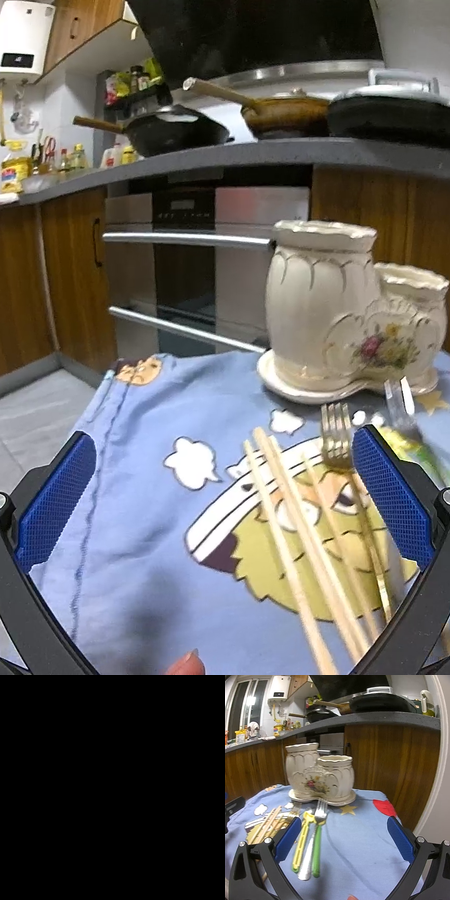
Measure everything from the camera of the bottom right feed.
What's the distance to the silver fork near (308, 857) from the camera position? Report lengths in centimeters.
Maybe 13.3 centimeters.
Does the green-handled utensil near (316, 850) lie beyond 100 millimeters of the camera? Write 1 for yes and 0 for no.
1
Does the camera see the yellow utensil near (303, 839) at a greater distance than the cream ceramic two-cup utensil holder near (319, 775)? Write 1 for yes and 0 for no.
0
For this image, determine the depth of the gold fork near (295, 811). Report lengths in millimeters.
Depth: 244 millimeters.
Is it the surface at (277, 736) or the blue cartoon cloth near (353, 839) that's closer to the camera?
The blue cartoon cloth near (353, 839) is closer.
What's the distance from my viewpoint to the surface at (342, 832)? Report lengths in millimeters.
Looks like 187 millimeters.
